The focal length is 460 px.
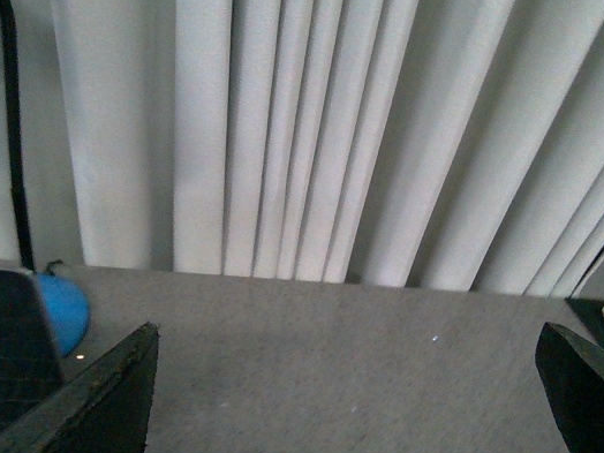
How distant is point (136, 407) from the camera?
0.281ft

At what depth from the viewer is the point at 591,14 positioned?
395 mm

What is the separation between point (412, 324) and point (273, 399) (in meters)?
0.20

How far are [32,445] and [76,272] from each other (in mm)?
508

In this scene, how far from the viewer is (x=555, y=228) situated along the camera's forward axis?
54.2 cm

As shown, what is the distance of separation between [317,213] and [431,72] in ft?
0.61

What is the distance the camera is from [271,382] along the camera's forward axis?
1.430 feet

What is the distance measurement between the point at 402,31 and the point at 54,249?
44.9 cm

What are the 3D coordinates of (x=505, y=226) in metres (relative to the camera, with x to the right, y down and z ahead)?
(0.255, 0.000, 0.573)

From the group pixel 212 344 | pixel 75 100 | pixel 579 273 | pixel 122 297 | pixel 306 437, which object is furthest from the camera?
pixel 579 273

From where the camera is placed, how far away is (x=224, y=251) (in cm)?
53.7

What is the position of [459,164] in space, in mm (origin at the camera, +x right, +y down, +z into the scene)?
(181, -72, 529)

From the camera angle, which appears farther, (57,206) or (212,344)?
(57,206)

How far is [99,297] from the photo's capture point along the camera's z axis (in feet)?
1.62

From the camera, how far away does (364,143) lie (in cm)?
46.0

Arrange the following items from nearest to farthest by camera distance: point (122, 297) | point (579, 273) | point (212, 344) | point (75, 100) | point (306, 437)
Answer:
1. point (306, 437)
2. point (75, 100)
3. point (212, 344)
4. point (122, 297)
5. point (579, 273)

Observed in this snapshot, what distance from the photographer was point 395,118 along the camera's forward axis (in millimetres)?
492

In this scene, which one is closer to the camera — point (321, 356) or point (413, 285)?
point (321, 356)

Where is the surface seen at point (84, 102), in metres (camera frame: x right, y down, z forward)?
(-0.197, -0.113, 0.418)

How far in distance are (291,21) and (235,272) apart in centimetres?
29.3

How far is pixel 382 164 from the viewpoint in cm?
52.6

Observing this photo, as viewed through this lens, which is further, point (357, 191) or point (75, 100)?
point (357, 191)

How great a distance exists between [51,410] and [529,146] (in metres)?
0.50
